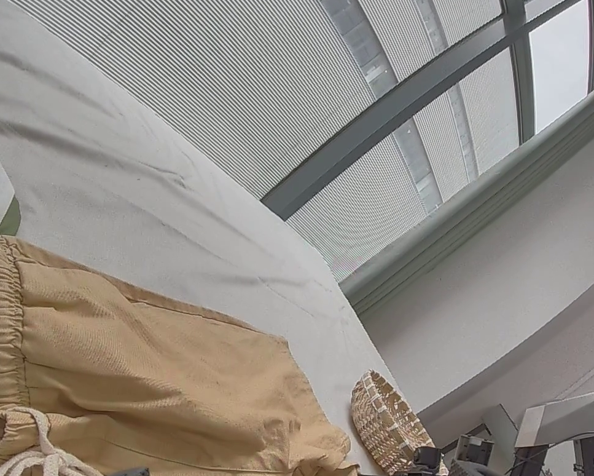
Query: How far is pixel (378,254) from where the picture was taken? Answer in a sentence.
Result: It's 2.07 metres away.
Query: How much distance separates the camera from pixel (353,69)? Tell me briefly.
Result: 1.31 metres, roughly.
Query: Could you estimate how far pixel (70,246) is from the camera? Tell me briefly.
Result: Close to 0.29 metres.
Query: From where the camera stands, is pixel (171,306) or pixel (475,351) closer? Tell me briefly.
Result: Closer: pixel (171,306)
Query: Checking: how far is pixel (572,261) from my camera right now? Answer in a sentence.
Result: It's 1.68 metres away.
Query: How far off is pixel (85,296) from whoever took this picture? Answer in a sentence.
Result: I'd say 0.20 metres.
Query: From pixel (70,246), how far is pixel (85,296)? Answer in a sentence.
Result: It comes to 0.13 metres.
